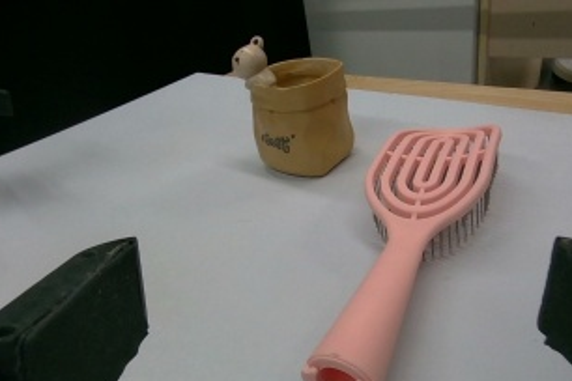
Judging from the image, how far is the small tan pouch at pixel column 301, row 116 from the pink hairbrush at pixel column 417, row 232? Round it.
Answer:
14 centimetres
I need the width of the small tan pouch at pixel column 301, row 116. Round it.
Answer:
8 centimetres
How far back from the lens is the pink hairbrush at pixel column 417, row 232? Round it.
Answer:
21 centimetres
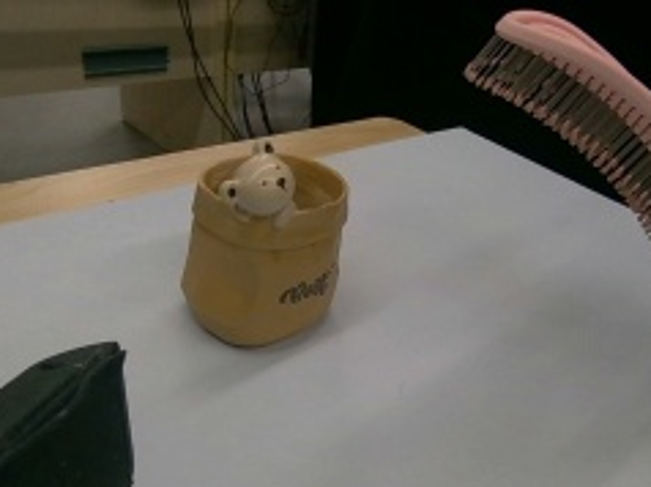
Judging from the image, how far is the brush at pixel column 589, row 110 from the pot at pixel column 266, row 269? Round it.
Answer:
16 centimetres
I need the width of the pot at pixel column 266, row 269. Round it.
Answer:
7 centimetres
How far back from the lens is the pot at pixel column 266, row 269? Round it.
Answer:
29 centimetres
